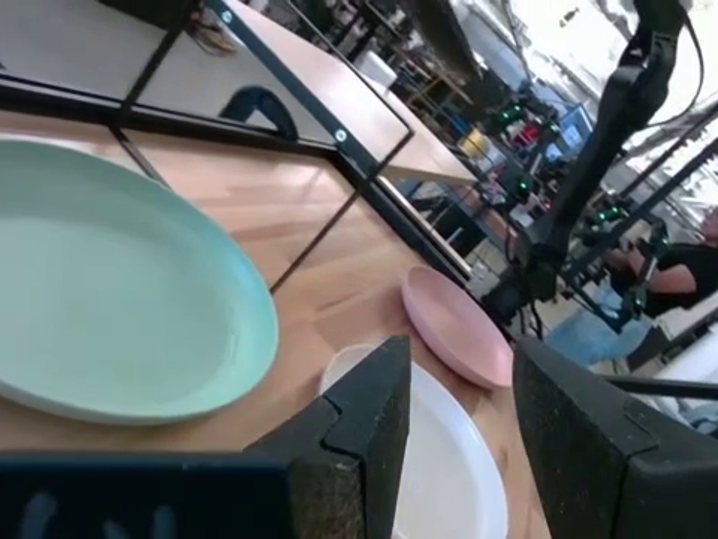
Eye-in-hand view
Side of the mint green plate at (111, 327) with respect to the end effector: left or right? From what I can see, left.
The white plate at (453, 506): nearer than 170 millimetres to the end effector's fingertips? no
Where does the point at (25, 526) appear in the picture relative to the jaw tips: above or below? The point at (25, 526) appears below the jaw tips in the picture.
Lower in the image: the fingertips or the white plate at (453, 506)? The white plate at (453, 506) is lower in the image.
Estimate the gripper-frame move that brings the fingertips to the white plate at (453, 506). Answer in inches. Measured from the fingertips in gripper coordinates, the white plate at (453, 506) lies 0.5 inches right, 9.6 inches down and 7.7 inches forward.
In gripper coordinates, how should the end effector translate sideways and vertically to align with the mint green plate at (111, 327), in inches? The gripper should go 7.5 inches left and 2.6 inches down.
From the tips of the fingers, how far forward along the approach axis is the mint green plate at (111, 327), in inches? Approximately 5.9 inches.
